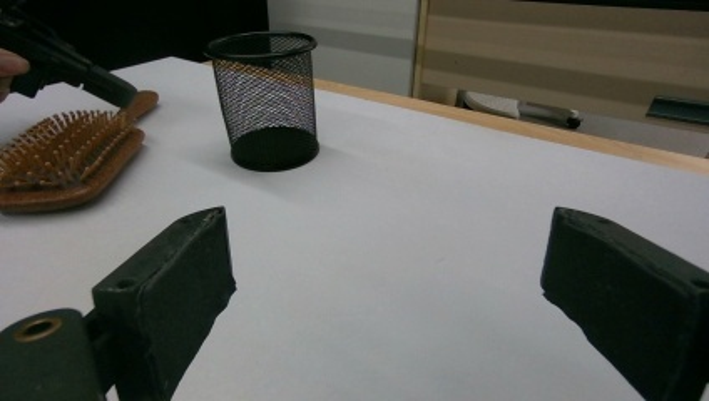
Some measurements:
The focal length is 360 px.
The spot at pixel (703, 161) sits 383 mm from the camera.
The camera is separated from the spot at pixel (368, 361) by 170 mm.
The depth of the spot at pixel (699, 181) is 300 mm.
